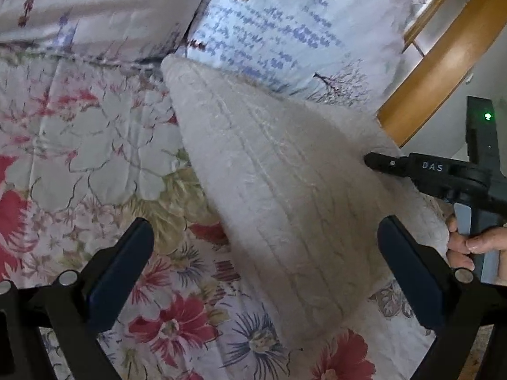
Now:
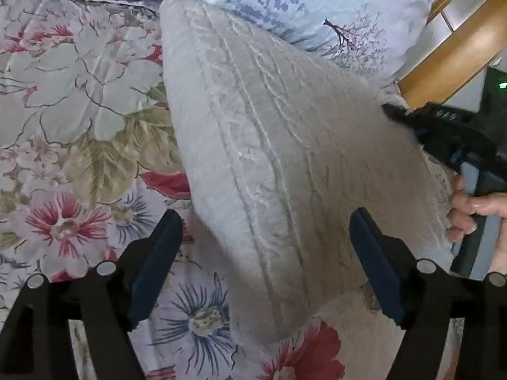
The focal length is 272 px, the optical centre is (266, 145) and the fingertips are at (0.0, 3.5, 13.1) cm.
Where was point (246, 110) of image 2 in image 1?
[256, 169]
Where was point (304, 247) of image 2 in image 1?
[325, 266]
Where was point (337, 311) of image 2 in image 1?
[359, 319]
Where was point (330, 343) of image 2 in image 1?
[359, 347]
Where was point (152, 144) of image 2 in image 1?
[191, 200]
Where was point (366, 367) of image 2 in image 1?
[391, 364]
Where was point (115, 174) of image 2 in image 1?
[167, 229]
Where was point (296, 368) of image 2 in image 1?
[336, 369]
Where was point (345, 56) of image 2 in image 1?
[332, 102]
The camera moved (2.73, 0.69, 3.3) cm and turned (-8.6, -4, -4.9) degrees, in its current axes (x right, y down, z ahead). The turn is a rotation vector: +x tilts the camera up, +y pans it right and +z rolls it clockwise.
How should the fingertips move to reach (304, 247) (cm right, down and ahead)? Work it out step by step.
Same point in image 1: (325, 266)
Lens distortion: too large to triangulate
Estimated depth ≈ 11.7 cm
Right of the camera ≈ 1.7 cm
Down from the camera ≈ 4.6 cm
Offset = (right, down, depth) - fingertips = (1.7, 4.6, 11.7) - (0.0, 3.5, 13.1) = (1.7, 1.1, -1.4) cm
Would closing now pinch that exact spot? yes
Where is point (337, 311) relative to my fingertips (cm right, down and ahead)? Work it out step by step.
Same point in image 1: (359, 319)
Lens distortion: too large to triangulate
Estimated depth ≈ 14.9 cm
Right of the camera ≈ 4.6 cm
Down from the camera ≈ 10.8 cm
Offset = (right, down, depth) - fingertips = (4.6, 10.8, 14.9) - (0.0, 3.5, 13.1) = (4.6, 7.3, 1.8) cm
Would closing now pinch that exact spot? no
